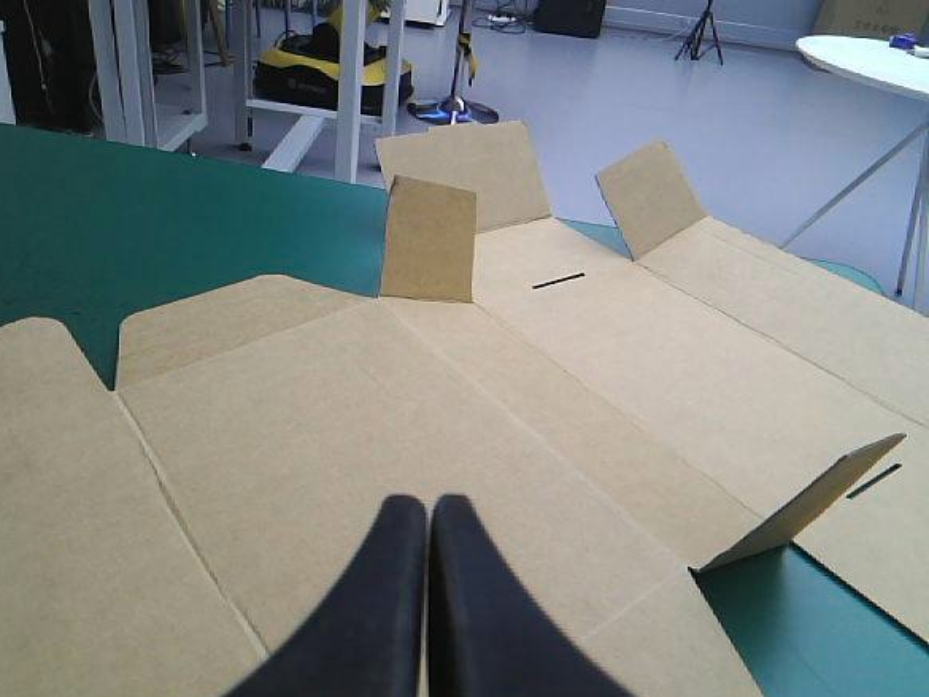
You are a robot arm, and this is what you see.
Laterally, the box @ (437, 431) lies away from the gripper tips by 0.009 m right.
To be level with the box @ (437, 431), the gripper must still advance 0.319 m.
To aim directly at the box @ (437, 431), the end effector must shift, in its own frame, down.
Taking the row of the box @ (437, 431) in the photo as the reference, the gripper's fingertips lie below it.
